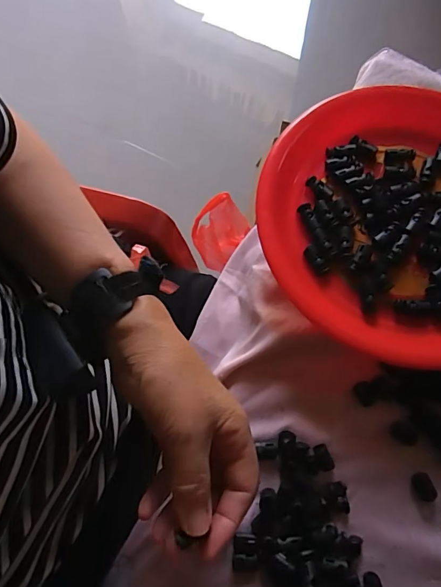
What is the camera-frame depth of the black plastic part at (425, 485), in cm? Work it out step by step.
Opposite edges: (416, 472), (431, 502)
Real span across the view ≈ 2.7 cm
Span in pixels = √((431 − 416)² + (502 − 472)²) = 34 px
Focal length ≈ 410 px
Depth = focal length × real span / span in pixels = 410 × 2.7 / 34 = 32.6 cm
